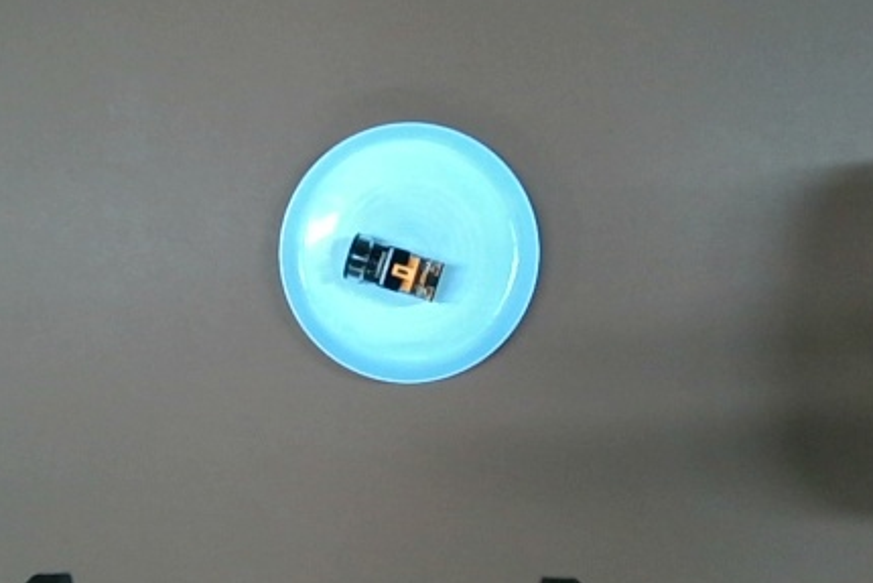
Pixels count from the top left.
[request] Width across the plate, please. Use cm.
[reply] 19 cm
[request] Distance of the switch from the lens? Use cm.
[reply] 54 cm
